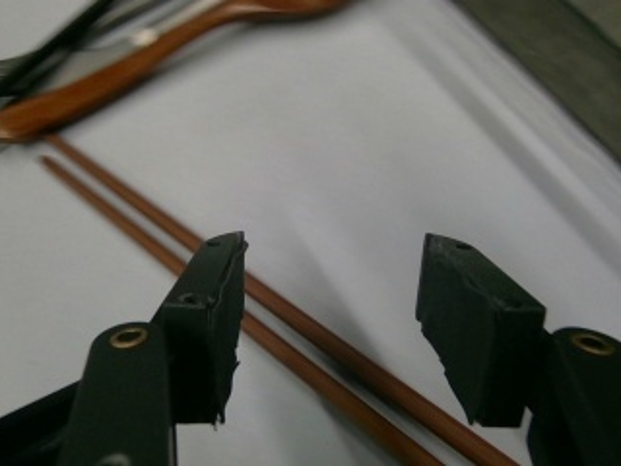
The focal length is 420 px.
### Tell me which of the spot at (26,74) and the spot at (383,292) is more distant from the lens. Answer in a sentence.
Between the spot at (26,74) and the spot at (383,292), the one lying at greater depth is the spot at (26,74).

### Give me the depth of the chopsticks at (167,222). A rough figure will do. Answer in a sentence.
The distance between the lens and the chopsticks at (167,222) is 15 centimetres.

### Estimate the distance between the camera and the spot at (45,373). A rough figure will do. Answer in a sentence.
The depth of the spot at (45,373) is 13 centimetres.

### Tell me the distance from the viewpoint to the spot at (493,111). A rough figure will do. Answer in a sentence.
From where the picture was taken, the spot at (493,111) is about 17 centimetres away.

